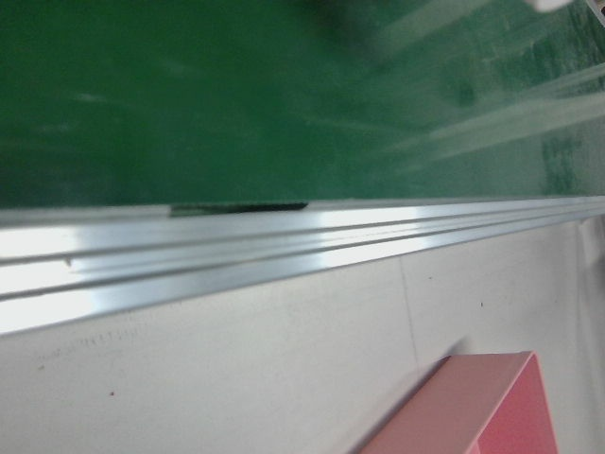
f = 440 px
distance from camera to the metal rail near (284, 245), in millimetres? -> Approximately 124 millimetres.
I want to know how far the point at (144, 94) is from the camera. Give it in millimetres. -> Approximately 98 millimetres.
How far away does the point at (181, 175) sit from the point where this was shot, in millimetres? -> Approximately 102 millimetres.
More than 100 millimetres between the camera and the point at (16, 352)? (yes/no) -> Yes.
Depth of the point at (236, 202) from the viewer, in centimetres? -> Approximately 11.2 centimetres.
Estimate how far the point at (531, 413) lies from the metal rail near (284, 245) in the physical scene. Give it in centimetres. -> Approximately 55.2 centimetres.
